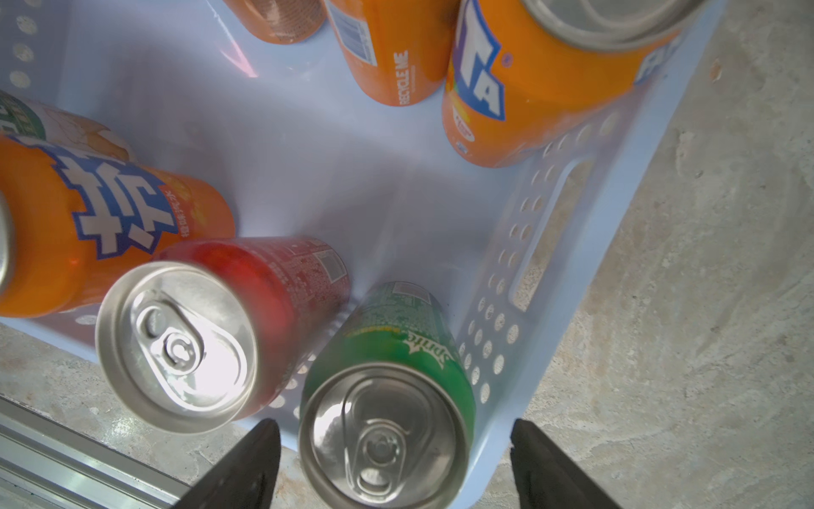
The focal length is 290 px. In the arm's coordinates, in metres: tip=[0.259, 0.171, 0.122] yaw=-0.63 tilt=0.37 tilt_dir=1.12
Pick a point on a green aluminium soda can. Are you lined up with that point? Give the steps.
Green aluminium soda can: pixel (388, 400)
Spot straight below the gripper: (396, 433)
Error right in the picture ≈ -0.002 m
Error up in the picture ≈ 0.012 m
Picture right, in the arm's axes = (cos(yaw), sin(yaw)) = (cos(-0.63), sin(-0.63)) = (0.808, -0.589)
Picture up, in the arm's axes = (-sin(yaw), cos(yaw)) = (0.589, 0.808)
Move = error right × picture right + error up × picture up = -0.002 × (0.808, -0.589) + 0.012 × (0.589, 0.808) = (0.005, 0.011) m
Goal = tip + move = (0.259, 0.171) + (0.005, 0.011) = (0.264, 0.182) m
Length of the move = √(0.005² + 0.011²) = 0.012 m
Lined up (within 0.02 m)? 0.012 < 0.02, so yes
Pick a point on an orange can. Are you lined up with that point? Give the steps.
Orange can: pixel (91, 211)
Spot straight below the gripper: (396, 433)
Error right in the picture ≈ -0.119 m
Error up in the picture ≈ 0.069 m
Picture right, in the arm's axes = (cos(yaw), sin(yaw)) = (cos(-0.63), sin(-0.63)) = (0.808, -0.589)
Picture up, in the arm's axes = (-sin(yaw), cos(yaw)) = (0.589, 0.808)
Move = error right × picture right + error up × picture up = -0.119 × (0.808, -0.589) + 0.069 × (0.589, 0.808) = (-0.056, 0.126) m
Goal = tip + move = (0.259, 0.171) + (-0.056, 0.126) = (0.203, 0.297) m
Length of the move = √((-0.056)² + 0.126²) = 0.138 m
Lined up (within 0.02 m)? 0.138 ≥ 0.02, so no
